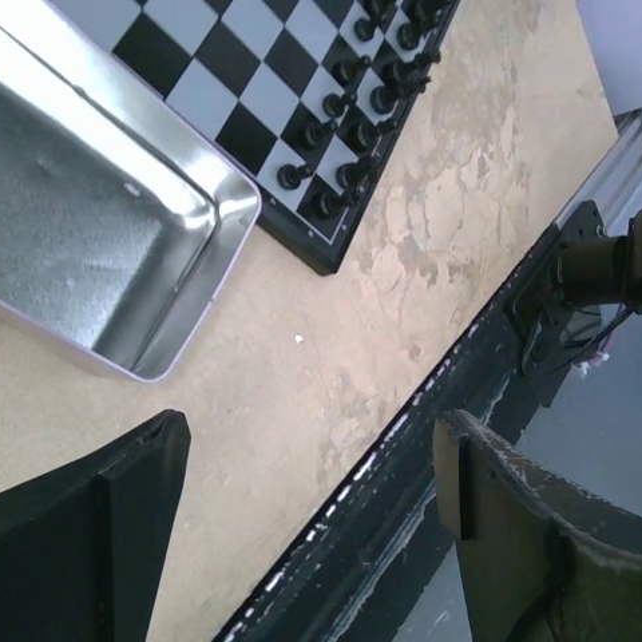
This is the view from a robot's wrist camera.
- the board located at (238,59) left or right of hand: Left.
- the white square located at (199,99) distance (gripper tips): 9.1 inches.
